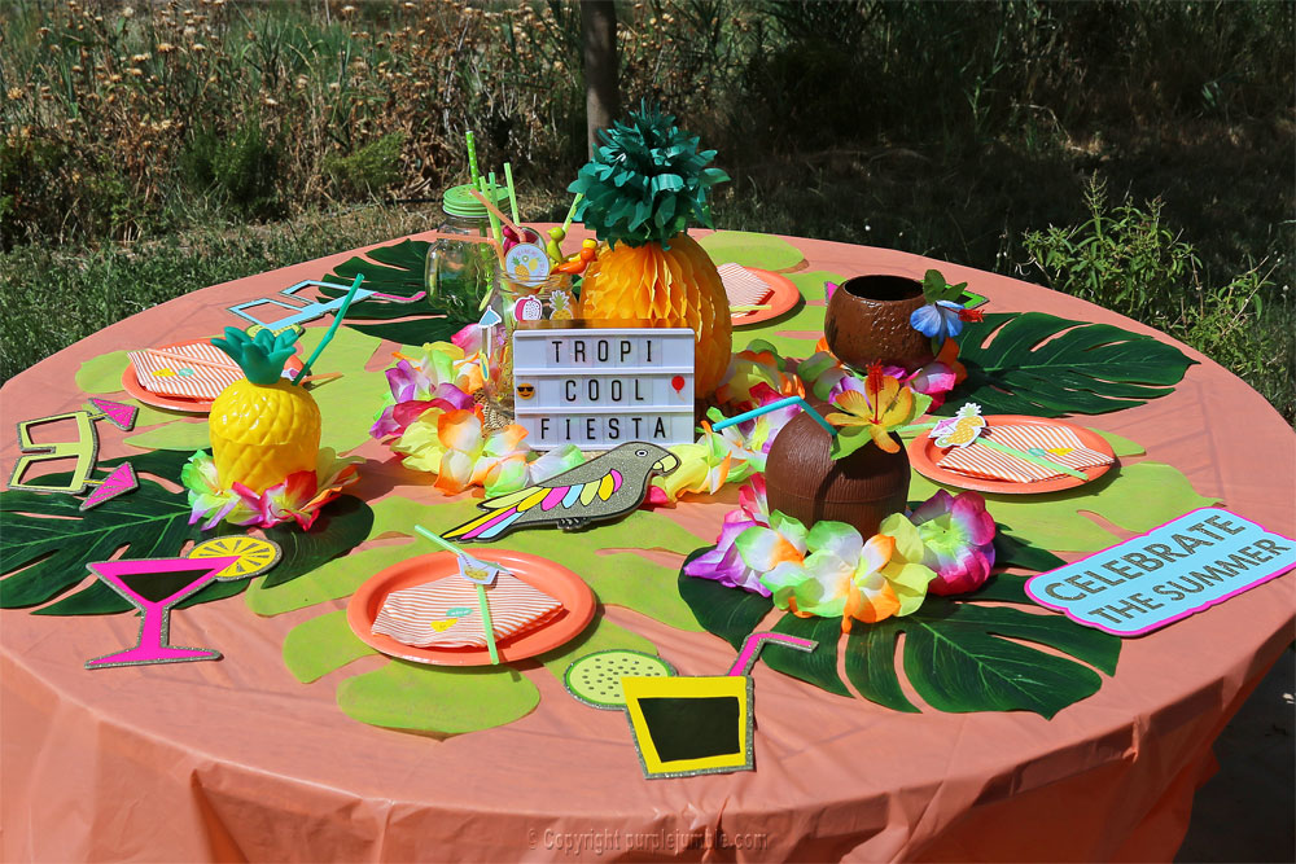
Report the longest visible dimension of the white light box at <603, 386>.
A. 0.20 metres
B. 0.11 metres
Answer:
A.
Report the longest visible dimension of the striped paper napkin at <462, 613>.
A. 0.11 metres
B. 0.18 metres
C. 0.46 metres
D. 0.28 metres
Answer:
B.
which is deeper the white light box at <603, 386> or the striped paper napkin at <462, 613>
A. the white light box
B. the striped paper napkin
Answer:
A.
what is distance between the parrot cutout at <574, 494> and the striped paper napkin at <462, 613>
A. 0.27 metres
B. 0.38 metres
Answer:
A.
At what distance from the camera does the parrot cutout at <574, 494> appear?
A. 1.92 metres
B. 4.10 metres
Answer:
A.
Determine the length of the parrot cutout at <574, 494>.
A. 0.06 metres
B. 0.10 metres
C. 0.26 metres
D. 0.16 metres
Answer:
C.
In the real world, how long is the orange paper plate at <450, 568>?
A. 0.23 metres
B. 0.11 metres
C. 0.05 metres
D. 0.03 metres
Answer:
A.
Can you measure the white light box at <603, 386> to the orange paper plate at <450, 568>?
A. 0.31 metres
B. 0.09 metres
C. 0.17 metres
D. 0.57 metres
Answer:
A.
